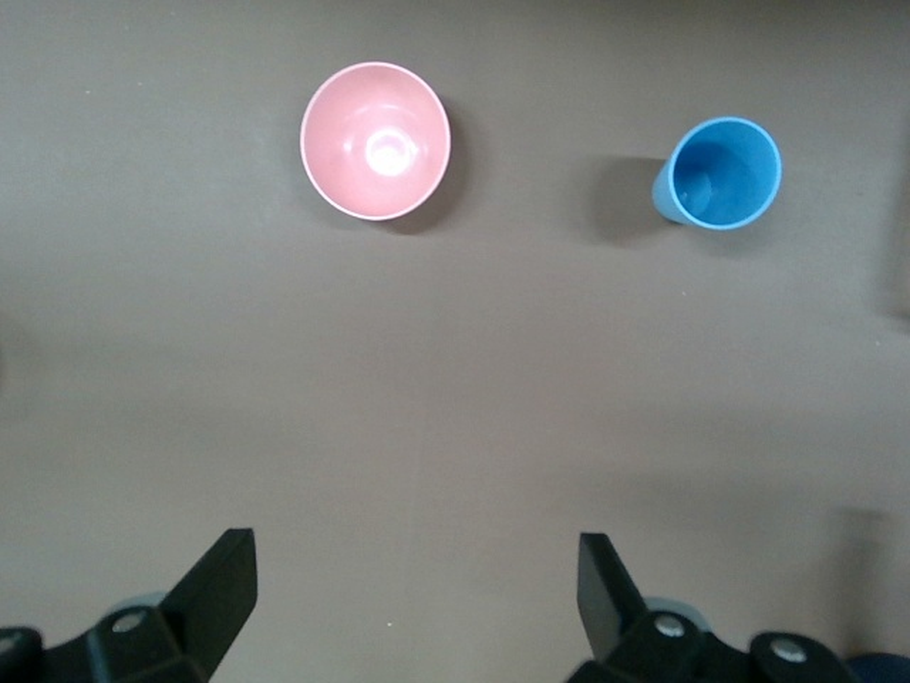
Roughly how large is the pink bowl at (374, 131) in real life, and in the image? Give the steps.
Actual size ≈ 13.6 cm
Edge pixels: (375, 63), (375, 219)
Apparent size = 219 - 63 = 156 px
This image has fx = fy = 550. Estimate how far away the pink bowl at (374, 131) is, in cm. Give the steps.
Depth = focal length × actual size / apparent size = 550 × 13.6 / 156 = 47.9 cm
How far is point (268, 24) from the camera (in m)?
0.533
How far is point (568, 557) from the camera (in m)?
0.581
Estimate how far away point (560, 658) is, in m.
0.598
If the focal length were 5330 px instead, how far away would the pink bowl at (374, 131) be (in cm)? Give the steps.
Depth = focal length × actual size / apparent size = 5330 × 13.6 / 156 = 464.7 cm
